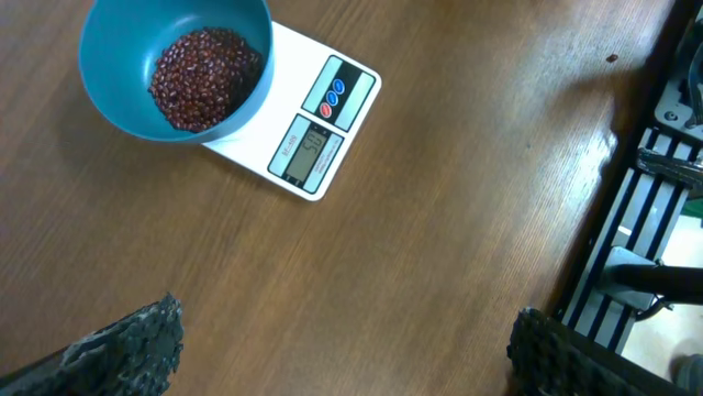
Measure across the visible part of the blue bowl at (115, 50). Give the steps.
True span ≈ 16.5 cm
Opposite edges: (80, 71), (274, 71)
Apparent span = 274 − 80 = 194 px
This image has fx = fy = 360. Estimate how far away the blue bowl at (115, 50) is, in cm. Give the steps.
Distance from the camera = focal length × true span / apparent span = 360 × 16.5 / 194 = 30.6 cm
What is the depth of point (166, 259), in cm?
37.6
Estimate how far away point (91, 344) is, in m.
0.07
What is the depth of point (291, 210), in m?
0.38
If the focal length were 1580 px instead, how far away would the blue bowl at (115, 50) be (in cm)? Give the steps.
Distance from the camera = focal length × true span / apparent span = 1580 × 16.5 / 194 = 134.4 cm
